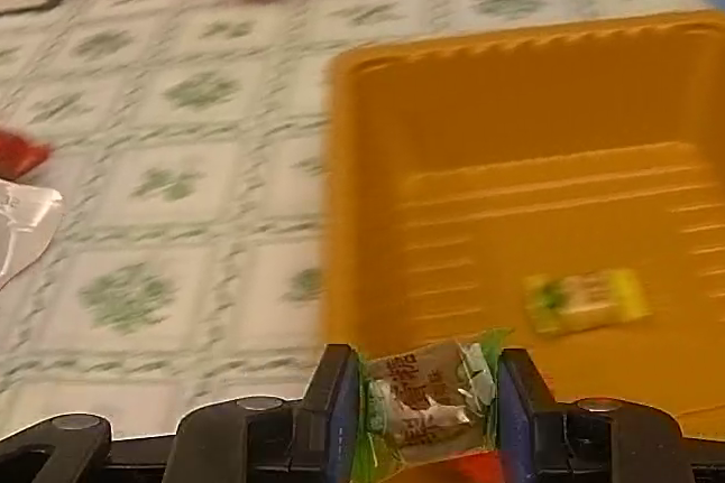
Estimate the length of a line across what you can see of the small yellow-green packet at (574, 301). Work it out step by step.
Real size ≈ 5.3 cm
Edge pixels: (524, 308), (646, 293)
Size in the image = √((646 - 524)² + (308 - 293)²) = 123 px
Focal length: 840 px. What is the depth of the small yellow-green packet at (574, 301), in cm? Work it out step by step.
Distance from the camera = focal length · real size / size in the image = 840 · 5.3 / 123 = 36.2 cm
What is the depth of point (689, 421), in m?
0.30
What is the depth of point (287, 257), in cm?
40.5
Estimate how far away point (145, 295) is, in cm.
39.1
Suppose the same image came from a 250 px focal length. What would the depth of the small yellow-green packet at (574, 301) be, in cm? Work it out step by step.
Distance from the camera = focal length · real size / size in the image = 250 · 5.3 / 123 = 10.8 cm
